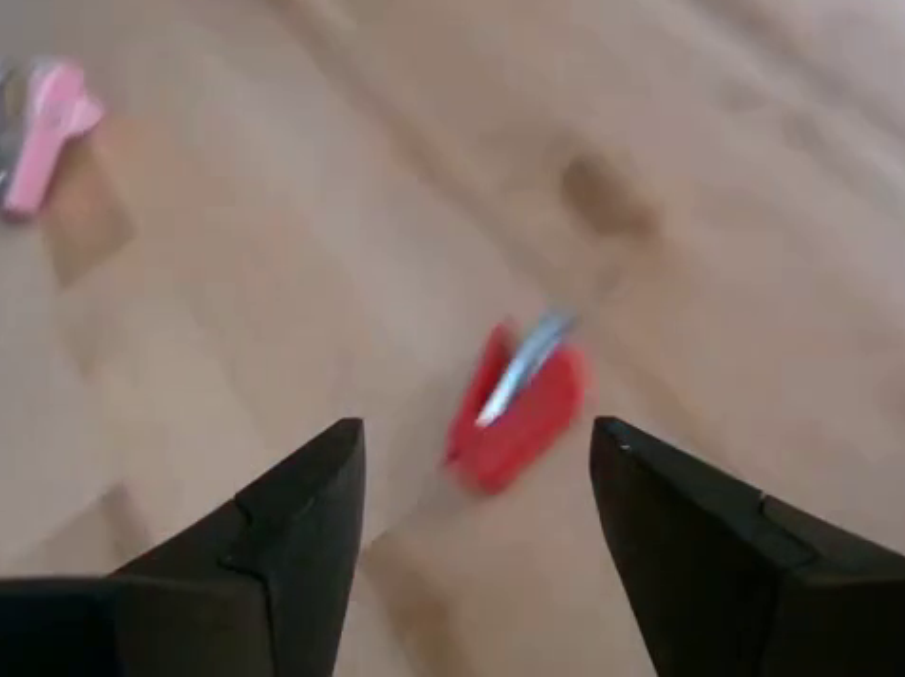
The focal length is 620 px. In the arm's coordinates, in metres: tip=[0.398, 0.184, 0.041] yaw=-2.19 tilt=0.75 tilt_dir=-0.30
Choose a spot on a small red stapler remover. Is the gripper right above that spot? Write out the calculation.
Small red stapler remover: pixel (517, 401)
Where the gripper would land: (513, 467)
Offset right in the picture ≈ 0.002 m
Offset up in the picture ≈ 0.015 m
Picture right, in the arm's axes = (cos(yaw), sin(yaw)) = (cos(-2.19), sin(-2.19)) = (-0.580, -0.814)
Picture up, in the arm's axes = (-sin(yaw), cos(yaw)) = (0.814, -0.580)
Move = offset right × picture right + offset up × picture up = 0.002 × (-0.580, -0.814) + 0.015 × (0.814, -0.580) = (0.011, -0.010) m
Goal = tip + move = (0.398, 0.184) + (0.011, -0.010) = (0.409, 0.174) m
Distance to move = √(0.011² + (-0.010)²) = 0.015 m
Lined up (within 0.02 m)? 0.015 < 0.02, so yes
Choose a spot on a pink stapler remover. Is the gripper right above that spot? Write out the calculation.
Pink stapler remover: pixel (6, 103)
Where the gripper would land: (513, 467)
Offset right in the picture ≈ -0.164 m
Offset up in the picture ≈ 0.124 m
Picture right, in the arm's axes = (cos(yaw), sin(yaw)) = (cos(-2.19), sin(-2.19)) = (-0.580, -0.814)
Picture up, in the arm's axes = (-sin(yaw), cos(yaw)) = (0.814, -0.580)
Move = offset right × picture right + offset up × picture up = -0.164 × (-0.580, -0.814) + 0.124 × (0.814, -0.580) = (0.196, 0.062) m
Goal = tip + move = (0.398, 0.184) + (0.196, 0.062) = (0.594, 0.246) m
Distance to move = √(0.196² + 0.062²) = 0.206 m
Lined up (within 0.02 m)? 0.206 ≥ 0.02, so no
